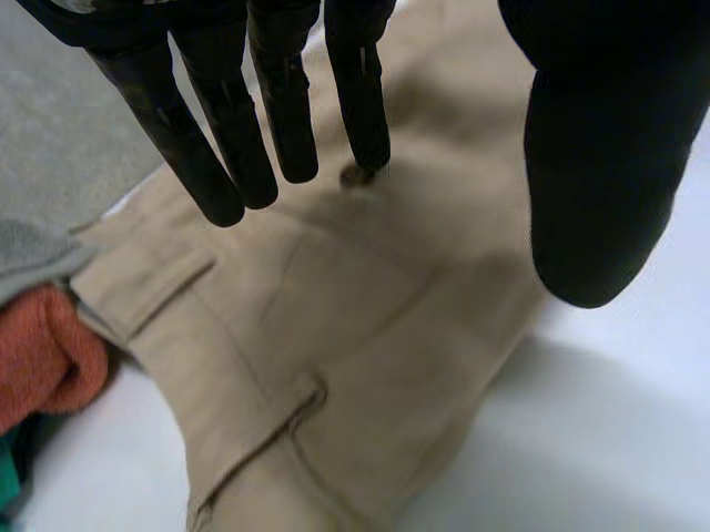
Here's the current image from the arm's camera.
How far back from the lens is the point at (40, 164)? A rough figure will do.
I'd say 54 cm.
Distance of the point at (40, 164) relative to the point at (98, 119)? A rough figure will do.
I'd say 9 cm.
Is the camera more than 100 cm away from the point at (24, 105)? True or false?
false
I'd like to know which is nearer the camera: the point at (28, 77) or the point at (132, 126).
I'd say the point at (28, 77).
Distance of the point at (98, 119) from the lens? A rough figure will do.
Depth: 58 cm.
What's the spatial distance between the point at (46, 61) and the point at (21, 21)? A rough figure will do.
Looks like 4 cm.
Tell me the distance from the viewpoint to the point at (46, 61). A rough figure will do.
Roughly 53 cm from the viewpoint.
